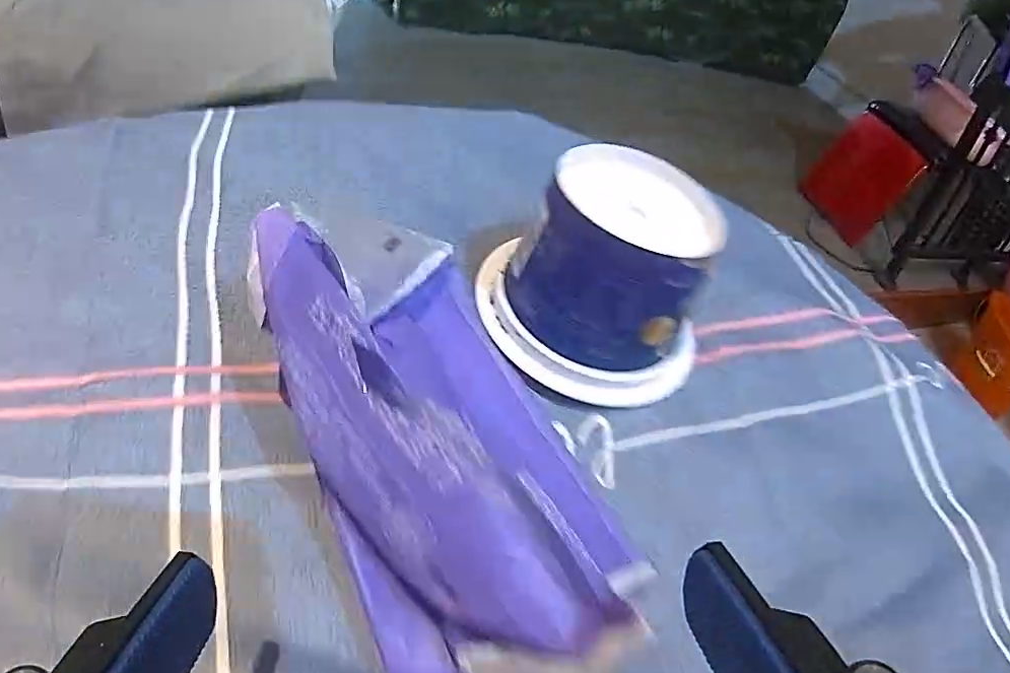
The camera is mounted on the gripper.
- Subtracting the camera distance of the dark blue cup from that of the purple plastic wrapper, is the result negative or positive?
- Negative.
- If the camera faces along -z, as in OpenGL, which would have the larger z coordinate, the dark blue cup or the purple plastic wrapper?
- The purple plastic wrapper.
